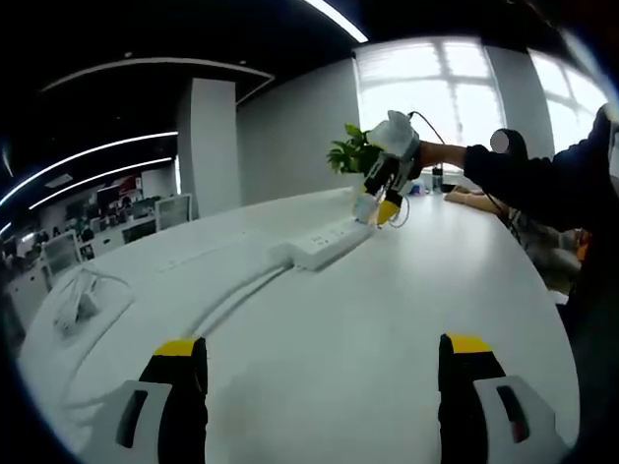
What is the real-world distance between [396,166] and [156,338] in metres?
0.440

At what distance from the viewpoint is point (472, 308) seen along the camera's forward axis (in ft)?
0.493

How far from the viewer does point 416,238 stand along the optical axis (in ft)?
1.188

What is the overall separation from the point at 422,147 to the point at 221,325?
40.5 centimetres

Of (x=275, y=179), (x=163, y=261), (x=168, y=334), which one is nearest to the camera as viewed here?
(x=168, y=334)

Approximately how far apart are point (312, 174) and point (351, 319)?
2780 mm

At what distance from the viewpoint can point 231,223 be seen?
0.663 m

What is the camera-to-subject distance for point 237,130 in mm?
3482

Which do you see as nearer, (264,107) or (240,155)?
(264,107)

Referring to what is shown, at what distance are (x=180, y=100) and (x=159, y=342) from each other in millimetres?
3754

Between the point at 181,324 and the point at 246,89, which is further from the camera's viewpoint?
the point at 246,89

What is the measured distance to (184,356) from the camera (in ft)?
0.229

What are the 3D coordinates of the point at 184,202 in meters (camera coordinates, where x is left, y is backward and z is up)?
(1.276, -1.838, 0.319)

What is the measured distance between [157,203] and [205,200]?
113.5cm

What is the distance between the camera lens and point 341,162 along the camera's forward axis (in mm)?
1039

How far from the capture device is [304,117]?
2659 millimetres

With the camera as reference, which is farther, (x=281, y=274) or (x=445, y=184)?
(x=445, y=184)

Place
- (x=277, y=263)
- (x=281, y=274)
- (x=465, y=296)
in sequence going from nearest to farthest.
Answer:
(x=465, y=296), (x=281, y=274), (x=277, y=263)

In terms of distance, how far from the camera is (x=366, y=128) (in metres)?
2.306

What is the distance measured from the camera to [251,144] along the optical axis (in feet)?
11.043

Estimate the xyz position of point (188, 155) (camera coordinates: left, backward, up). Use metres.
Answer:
(1.722, -2.457, 1.099)

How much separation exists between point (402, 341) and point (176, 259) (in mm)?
431

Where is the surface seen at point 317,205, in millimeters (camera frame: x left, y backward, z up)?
(-31, -833, 105)
